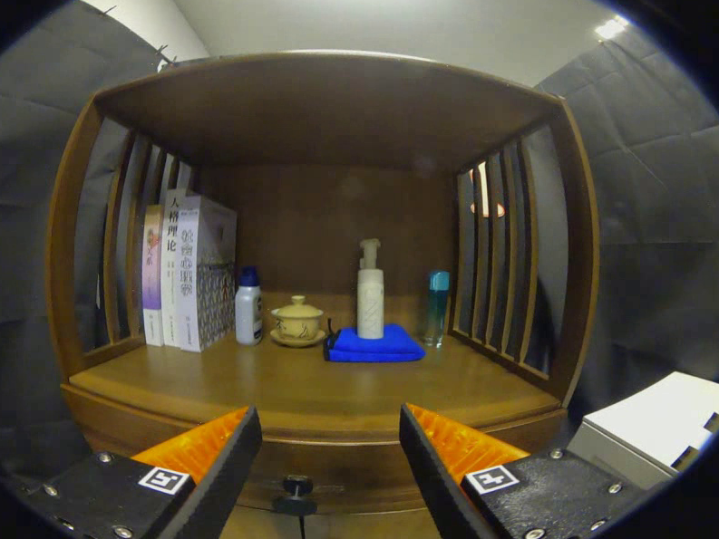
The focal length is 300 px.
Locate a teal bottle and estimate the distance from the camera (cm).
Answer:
(437,307), 47.8 cm

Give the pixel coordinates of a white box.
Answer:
(656, 427)

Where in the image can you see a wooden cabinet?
(322, 118)

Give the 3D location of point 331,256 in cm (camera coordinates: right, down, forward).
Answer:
(-5.2, -2.8, 55.5)

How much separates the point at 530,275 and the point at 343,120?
330 mm

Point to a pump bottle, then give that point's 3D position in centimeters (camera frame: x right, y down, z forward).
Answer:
[370, 291], at (1.8, 4.0, 47.4)

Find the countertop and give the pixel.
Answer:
(322, 391)

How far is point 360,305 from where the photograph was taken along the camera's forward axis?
1.573 ft

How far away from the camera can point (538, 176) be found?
1.018 feet

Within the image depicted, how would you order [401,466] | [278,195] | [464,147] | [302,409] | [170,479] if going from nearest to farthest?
[170,479] → [401,466] → [302,409] → [464,147] → [278,195]

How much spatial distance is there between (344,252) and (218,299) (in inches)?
9.79

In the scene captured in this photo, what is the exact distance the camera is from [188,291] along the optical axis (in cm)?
35.5

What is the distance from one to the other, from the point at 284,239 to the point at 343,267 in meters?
0.127

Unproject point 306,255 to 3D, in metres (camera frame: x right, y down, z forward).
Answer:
(-0.098, -0.030, 0.550)

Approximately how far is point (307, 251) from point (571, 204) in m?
0.444

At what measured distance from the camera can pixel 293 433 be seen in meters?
0.203

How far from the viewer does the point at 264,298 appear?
0.540 m

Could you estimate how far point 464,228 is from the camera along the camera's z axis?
0.539 metres

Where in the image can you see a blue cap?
[250,276]

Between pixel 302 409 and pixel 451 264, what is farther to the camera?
pixel 451 264

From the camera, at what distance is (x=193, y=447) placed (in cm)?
8.5

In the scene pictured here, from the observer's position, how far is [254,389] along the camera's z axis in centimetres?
27.8

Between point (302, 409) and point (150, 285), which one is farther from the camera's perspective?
point (150, 285)
